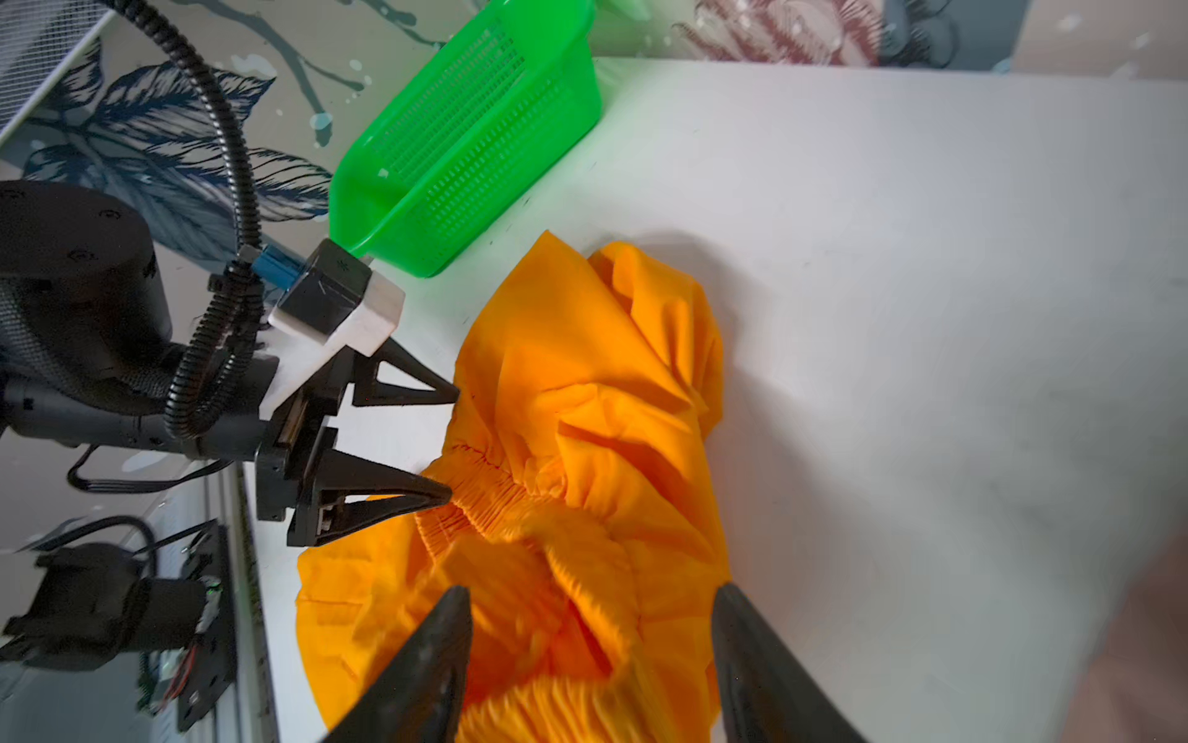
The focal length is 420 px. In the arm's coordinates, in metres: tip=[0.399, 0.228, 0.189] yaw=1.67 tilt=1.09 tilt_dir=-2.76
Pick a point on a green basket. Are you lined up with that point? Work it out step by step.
Green basket: pixel (475, 129)
Going straight down, the gripper lands at: (736, 624)
Gap right in the picture ≈ -0.160 m
Gap up in the picture ≈ 0.398 m
Picture right, in the arm's axes = (cos(yaw), sin(yaw)) = (cos(1.67), sin(1.67)) = (-0.099, 0.995)
Picture up, in the arm's axes = (-sin(yaw), cos(yaw)) = (-0.995, -0.099)
Move = gap right · picture right + gap up · picture up = -0.160 · (-0.099, 0.995) + 0.398 · (-0.995, -0.099) = (-0.380, -0.199) m
Target = tip + move = (0.399, 0.228) + (-0.380, -0.199) = (0.019, 0.029) m
Length of the move = √((-0.380)² + (-0.199)²) = 0.429 m
Lined up (within 0.02 m)? 0.429 ≥ 0.02, so no
